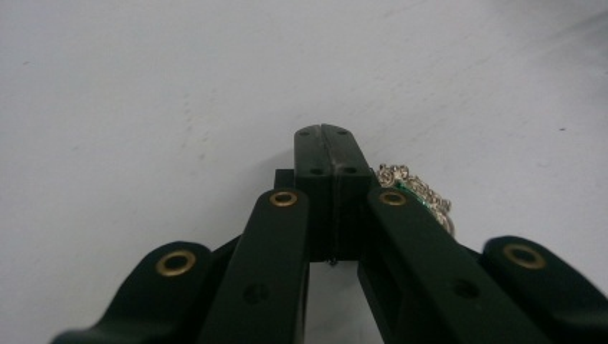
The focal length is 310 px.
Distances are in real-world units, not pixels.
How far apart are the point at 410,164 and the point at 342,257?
0.161 feet

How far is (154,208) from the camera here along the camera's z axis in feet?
0.369

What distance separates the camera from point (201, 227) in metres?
0.109

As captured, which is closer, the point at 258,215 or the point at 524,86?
the point at 258,215

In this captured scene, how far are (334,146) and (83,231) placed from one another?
9.3 cm

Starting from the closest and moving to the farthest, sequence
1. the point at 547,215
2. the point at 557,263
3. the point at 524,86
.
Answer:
the point at 557,263 < the point at 547,215 < the point at 524,86

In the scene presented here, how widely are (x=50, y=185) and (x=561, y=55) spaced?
0.220 metres

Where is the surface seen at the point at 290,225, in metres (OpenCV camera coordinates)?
(-0.003, 0.012, 0.068)

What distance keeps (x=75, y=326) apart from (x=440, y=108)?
0.151 metres

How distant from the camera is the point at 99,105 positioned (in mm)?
135

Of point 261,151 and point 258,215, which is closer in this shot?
point 258,215

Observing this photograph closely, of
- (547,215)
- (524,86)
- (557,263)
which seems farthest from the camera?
(524,86)

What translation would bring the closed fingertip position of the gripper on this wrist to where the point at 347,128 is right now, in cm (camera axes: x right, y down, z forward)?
(1.3, -1.3, 1.7)

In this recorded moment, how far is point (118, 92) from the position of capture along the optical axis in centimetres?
13.7

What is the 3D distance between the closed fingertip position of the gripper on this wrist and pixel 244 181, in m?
0.029

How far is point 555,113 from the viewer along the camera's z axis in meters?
0.125

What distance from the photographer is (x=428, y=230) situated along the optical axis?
6.7 cm

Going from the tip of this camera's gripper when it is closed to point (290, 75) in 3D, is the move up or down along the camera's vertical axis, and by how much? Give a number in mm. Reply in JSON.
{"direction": "up", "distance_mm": 39}

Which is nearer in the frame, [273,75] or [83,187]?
[83,187]

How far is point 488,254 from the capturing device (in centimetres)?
6.2

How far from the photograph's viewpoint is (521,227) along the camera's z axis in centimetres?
10.5

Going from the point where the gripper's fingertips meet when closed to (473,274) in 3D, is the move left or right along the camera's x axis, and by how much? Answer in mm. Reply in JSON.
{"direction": "right", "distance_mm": 25}

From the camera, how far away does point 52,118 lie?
0.132 m

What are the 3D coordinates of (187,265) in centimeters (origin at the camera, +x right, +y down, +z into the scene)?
(-2.3, 1.8, 6.0)

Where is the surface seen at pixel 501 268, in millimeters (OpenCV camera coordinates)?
(37, 18, 59)

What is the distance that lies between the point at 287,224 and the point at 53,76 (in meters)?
0.146

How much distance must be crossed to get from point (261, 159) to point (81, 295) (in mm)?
74
